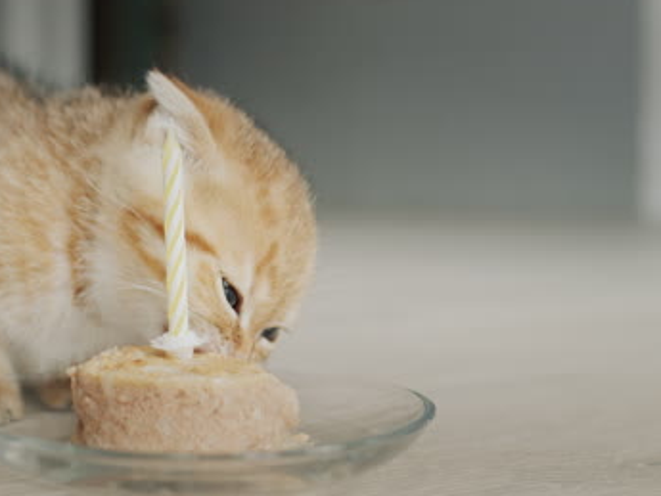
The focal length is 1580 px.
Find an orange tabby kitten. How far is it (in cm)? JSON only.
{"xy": [39, 238], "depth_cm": 49.0}
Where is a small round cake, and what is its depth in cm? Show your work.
Position in the image: (181, 403)
Edge pixels: (73, 395), (297, 412)
Size in the image = √((297 − 73)² + (412 − 395)²) = 225 px
Actual size ≈ 5.9 cm
Depth = focal length × actual size / size in the image = 1580 × 5.9 / 225 = 41.4 cm
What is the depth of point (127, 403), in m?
0.415
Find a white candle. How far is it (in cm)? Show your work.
Position in the image: (175, 255)
Edge pixels: (171, 131), (181, 357)
Size in the image = √((181 − 171)² + (357 − 131)²) = 226 px
Actual size ≈ 6.3 cm
Depth = focal length × actual size / size in the image = 1580 × 6.3 / 226 = 44.0 cm
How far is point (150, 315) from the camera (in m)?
0.477
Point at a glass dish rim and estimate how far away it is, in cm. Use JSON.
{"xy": [181, 456], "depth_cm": 37.9}
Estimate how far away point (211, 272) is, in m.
0.460
